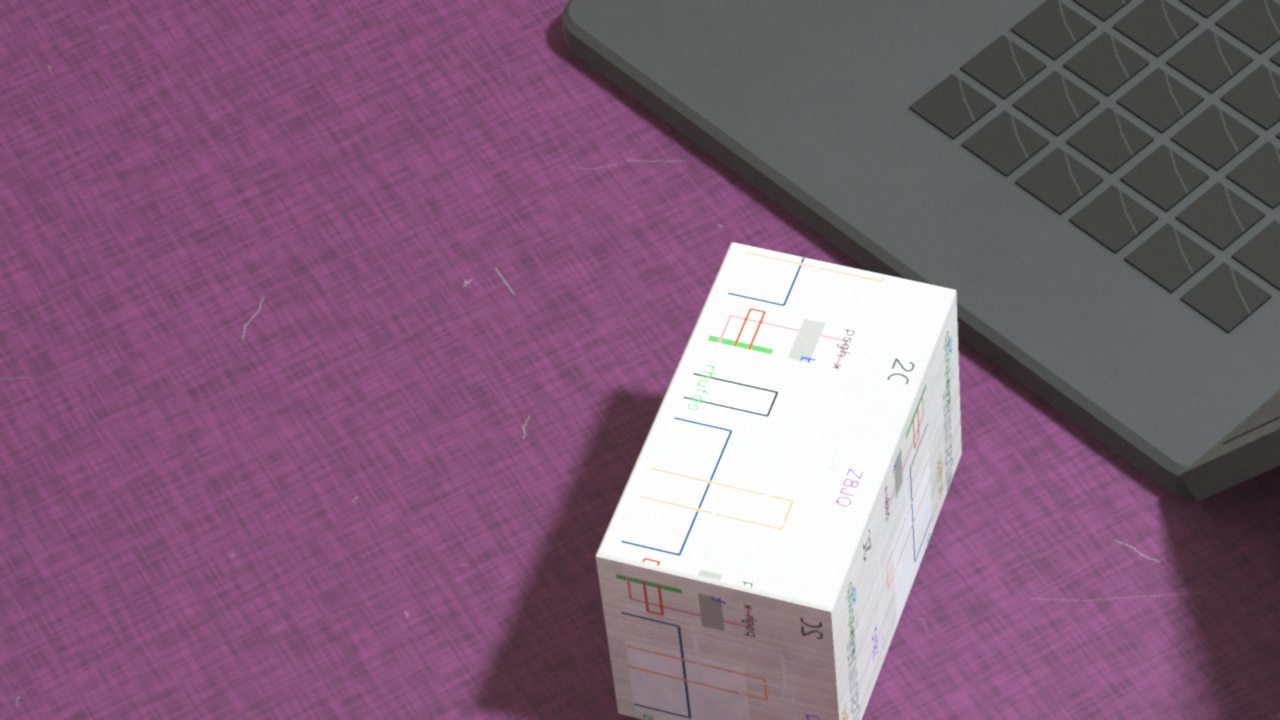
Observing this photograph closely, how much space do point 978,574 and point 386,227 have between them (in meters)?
0.19

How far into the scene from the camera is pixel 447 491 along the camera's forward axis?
107.4 cm

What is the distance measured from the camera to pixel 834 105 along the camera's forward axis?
1129 mm

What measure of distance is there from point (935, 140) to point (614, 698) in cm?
18.3

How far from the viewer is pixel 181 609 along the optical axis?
1057 mm

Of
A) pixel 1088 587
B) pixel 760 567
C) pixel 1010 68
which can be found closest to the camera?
pixel 760 567

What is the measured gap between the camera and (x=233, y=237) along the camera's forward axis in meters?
1.13

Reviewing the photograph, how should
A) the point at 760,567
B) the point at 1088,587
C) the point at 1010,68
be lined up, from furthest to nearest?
the point at 1010,68 > the point at 1088,587 > the point at 760,567

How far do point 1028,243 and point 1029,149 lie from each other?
31 millimetres

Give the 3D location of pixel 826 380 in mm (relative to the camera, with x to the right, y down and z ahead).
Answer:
(43, 5, 1004)

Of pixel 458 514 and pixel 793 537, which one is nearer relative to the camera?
pixel 793 537

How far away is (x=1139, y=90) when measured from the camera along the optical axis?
1123 mm

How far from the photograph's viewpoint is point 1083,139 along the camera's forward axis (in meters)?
1.11

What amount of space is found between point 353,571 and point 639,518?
0.11 meters

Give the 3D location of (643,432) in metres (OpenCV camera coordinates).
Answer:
(0.001, 0.018, 1.081)

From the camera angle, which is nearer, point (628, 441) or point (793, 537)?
point (793, 537)

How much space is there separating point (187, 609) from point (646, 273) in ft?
0.50

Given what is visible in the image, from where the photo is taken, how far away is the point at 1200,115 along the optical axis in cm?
111.6

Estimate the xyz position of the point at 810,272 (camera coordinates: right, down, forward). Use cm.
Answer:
(4.1, -2.1, 102.5)

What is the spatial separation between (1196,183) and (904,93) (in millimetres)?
82

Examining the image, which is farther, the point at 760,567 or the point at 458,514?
the point at 458,514

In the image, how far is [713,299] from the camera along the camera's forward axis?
1022mm

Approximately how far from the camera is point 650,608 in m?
0.99
